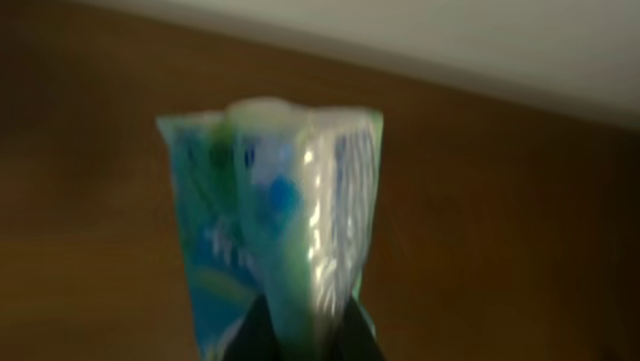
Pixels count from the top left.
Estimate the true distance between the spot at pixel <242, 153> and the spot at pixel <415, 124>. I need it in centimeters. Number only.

24.6

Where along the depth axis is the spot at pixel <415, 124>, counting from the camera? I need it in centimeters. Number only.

30.1

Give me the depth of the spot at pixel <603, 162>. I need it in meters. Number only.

0.445

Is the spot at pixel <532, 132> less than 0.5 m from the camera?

yes

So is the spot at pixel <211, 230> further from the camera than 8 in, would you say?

no

